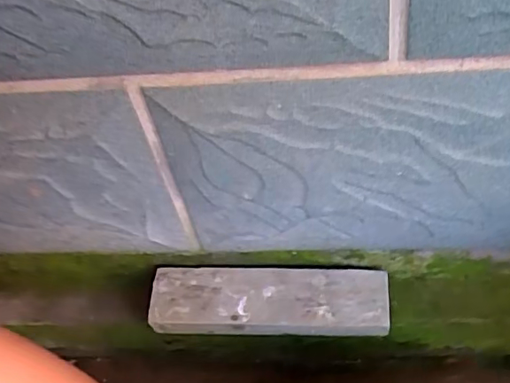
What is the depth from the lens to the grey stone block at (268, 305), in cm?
53.6
